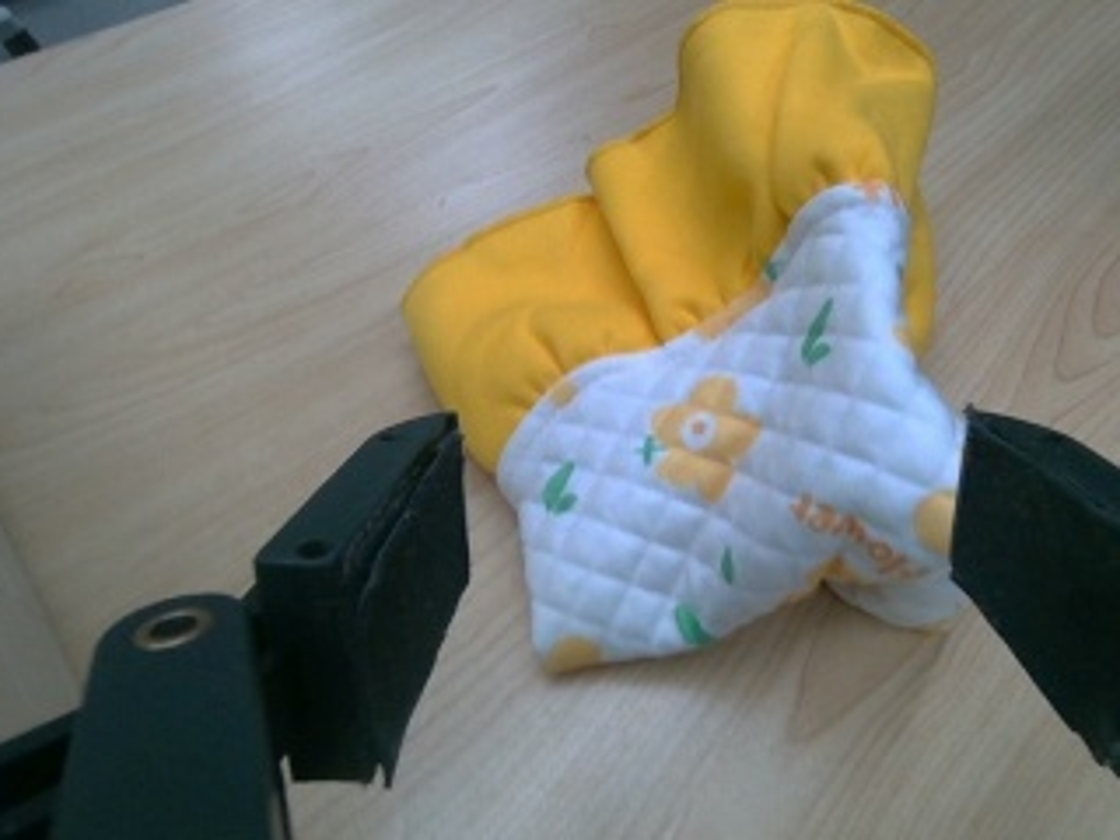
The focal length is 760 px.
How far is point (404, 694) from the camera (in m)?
0.081
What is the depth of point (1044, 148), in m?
0.329
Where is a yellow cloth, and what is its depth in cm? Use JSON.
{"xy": [593, 274], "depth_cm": 23.2}
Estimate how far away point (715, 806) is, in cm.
17.2
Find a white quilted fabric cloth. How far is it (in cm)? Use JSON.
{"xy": [729, 467], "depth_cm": 17.9}
